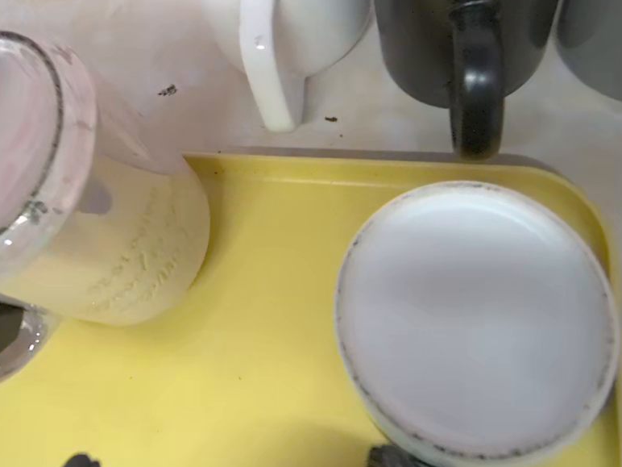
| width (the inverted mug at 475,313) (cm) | 6.7 |
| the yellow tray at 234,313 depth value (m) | 0.267 |
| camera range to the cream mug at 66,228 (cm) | 17.2 |
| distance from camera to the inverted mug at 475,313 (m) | 0.139 |
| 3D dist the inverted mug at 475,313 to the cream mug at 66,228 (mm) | 121 |
